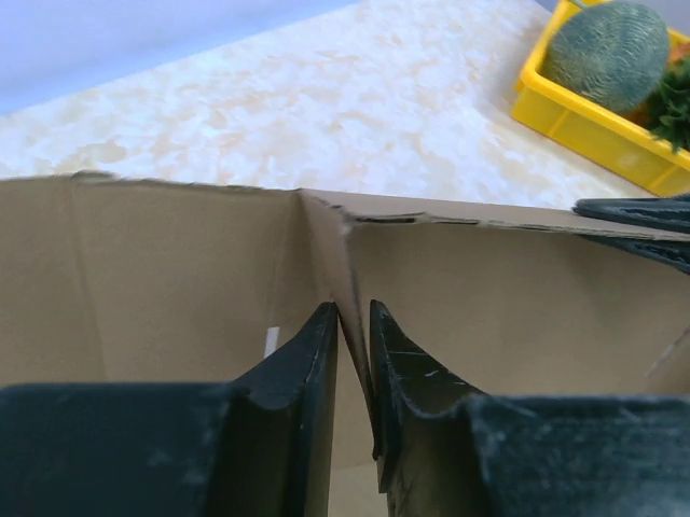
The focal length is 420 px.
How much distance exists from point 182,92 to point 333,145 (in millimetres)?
157

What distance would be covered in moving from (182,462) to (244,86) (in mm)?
453

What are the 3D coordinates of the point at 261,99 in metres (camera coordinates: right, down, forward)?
(-0.090, -0.162, 0.425)

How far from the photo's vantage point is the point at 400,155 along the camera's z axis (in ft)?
1.394

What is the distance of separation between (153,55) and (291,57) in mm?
142

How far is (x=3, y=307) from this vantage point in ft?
0.592

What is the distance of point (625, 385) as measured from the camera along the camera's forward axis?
28.3 centimetres

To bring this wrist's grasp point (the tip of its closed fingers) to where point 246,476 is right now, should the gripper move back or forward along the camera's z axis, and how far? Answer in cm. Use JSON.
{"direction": "back", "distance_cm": 10.7}

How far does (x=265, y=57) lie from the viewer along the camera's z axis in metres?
0.457

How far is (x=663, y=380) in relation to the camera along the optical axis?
0.288 metres

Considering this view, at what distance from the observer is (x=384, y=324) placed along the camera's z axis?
0.387ft

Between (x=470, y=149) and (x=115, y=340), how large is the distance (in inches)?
14.94

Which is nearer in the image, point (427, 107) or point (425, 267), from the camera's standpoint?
point (425, 267)

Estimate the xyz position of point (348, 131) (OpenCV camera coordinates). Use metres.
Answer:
(-0.002, -0.129, 0.427)

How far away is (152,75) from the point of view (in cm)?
41.2

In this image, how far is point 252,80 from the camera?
43.6cm

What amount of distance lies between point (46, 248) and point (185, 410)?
0.196m

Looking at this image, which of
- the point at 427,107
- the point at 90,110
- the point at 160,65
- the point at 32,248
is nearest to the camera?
the point at 32,248

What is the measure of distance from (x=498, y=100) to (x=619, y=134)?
13.7 cm

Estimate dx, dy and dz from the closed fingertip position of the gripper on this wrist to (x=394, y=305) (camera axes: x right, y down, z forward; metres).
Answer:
(0.021, 0.004, 0.061)

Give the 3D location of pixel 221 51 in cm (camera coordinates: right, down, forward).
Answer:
(-13.8, -22.3, 44.8)

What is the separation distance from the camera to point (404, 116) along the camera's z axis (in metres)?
0.454

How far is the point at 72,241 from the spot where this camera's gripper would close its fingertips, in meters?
0.136

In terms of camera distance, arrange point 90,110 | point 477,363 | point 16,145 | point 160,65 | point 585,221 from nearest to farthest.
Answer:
point 585,221 → point 477,363 → point 16,145 → point 90,110 → point 160,65

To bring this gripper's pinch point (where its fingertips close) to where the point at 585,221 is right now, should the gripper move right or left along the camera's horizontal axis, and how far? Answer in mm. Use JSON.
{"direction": "right", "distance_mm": 82}

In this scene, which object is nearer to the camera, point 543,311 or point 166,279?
point 166,279
